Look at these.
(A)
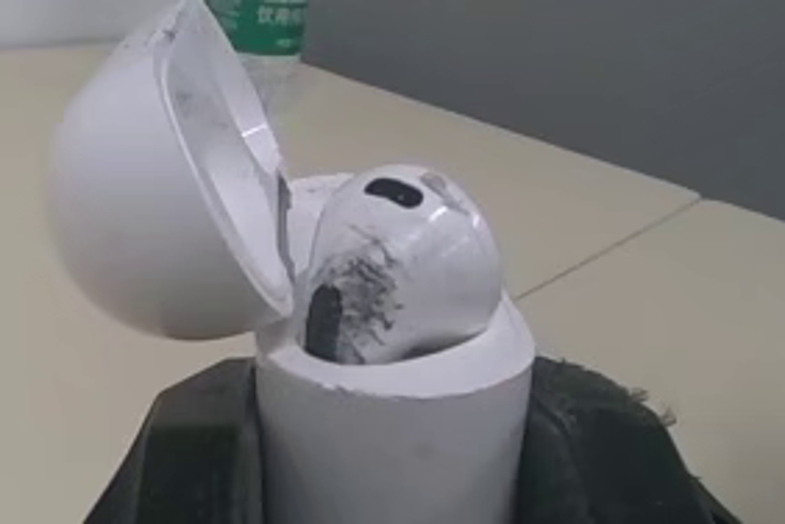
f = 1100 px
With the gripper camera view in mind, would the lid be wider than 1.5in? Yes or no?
no
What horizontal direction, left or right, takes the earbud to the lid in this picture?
left
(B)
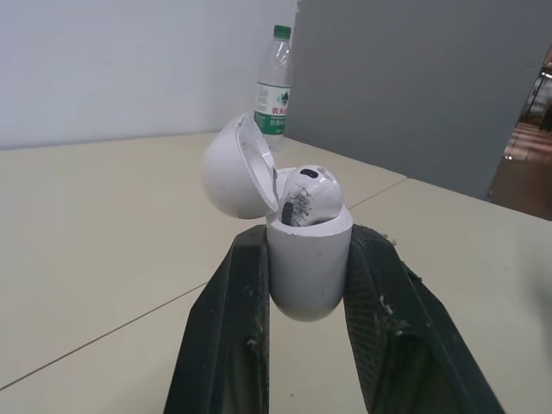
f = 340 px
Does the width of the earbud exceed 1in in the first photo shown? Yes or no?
no
